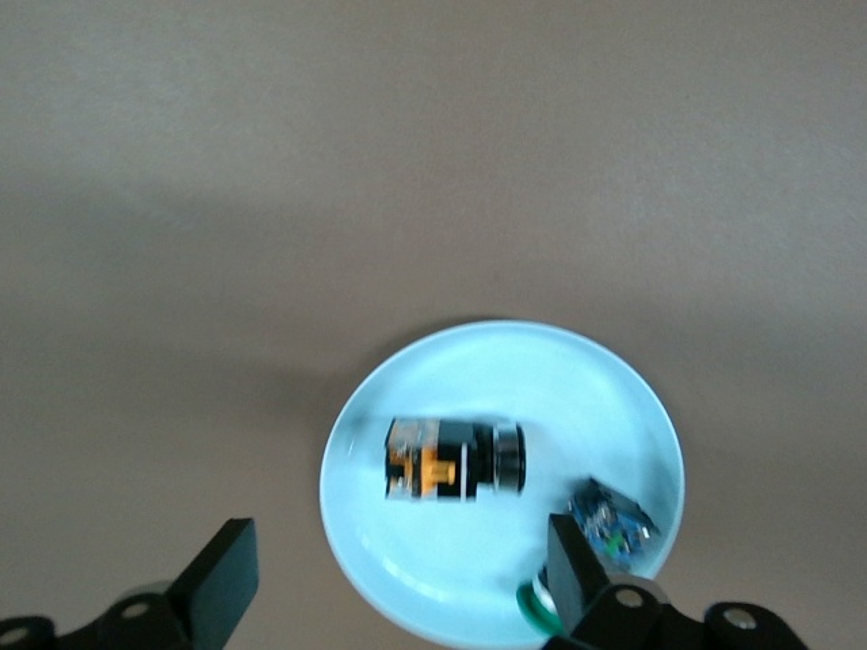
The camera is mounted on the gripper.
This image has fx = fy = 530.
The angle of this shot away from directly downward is 12 degrees.
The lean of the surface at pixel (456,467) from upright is 80 degrees.
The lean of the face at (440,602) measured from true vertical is 59 degrees.
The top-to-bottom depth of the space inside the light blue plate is 0.015 m.
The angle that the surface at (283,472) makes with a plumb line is 90 degrees.
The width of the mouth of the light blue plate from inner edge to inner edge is 0.175 m.
